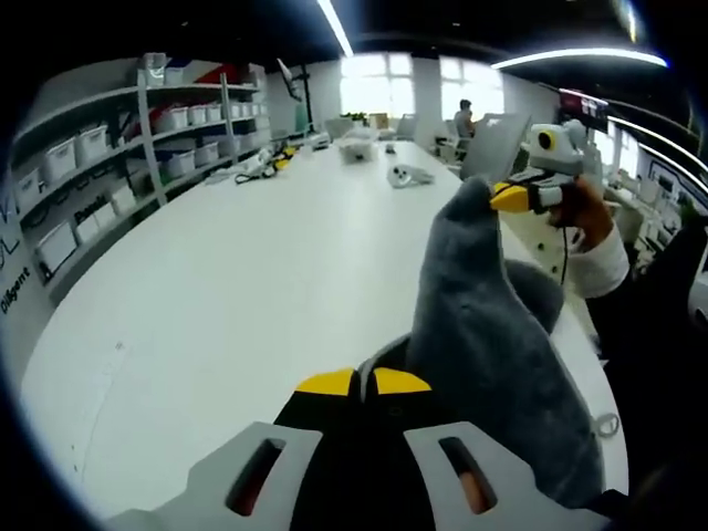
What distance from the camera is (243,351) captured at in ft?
0.66

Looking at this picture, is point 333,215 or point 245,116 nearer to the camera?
point 333,215

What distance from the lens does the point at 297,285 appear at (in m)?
0.28

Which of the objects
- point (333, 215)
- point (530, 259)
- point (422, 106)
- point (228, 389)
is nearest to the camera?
point (228, 389)

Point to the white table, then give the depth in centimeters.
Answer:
[221, 288], 28.5 centimeters

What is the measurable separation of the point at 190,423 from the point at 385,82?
5.93 metres

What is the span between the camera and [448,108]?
433.3 cm

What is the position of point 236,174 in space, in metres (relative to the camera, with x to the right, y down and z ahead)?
(-0.594, -0.440, 0.975)

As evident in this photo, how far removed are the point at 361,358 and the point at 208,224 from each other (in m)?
0.51

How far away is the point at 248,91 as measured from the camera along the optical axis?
2.87m

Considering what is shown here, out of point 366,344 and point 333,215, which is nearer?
point 366,344

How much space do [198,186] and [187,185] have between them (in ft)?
6.83

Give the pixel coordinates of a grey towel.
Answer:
[487, 332]

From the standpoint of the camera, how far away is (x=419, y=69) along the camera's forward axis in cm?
386.1

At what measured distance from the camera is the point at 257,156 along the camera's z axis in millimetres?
773

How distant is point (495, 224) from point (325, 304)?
0.671 ft

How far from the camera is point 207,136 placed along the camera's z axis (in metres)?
2.69

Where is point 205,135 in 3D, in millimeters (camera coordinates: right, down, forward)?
(-2354, -1989, 2642)

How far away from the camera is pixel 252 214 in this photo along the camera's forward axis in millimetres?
501
